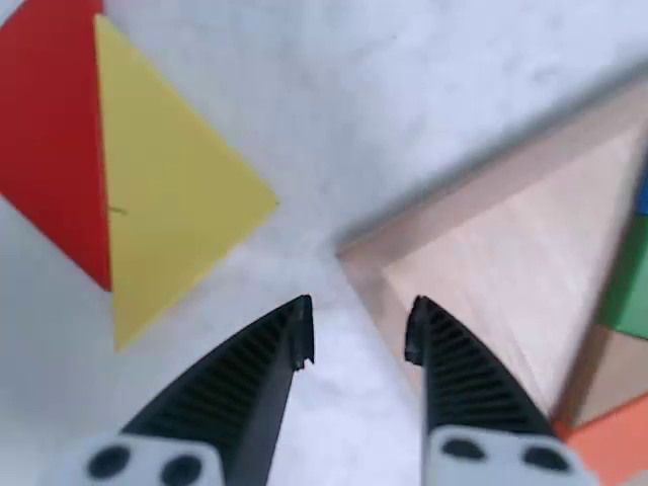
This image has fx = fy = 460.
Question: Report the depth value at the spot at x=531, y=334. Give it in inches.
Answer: 5.7 in

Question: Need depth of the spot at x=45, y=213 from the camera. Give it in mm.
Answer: 134 mm

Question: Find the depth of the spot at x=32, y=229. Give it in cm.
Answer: 13.5 cm

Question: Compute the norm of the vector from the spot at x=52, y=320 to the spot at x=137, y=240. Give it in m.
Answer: 0.037 m

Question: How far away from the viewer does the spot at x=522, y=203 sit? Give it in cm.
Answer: 13.7 cm

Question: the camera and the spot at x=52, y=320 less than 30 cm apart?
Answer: Yes

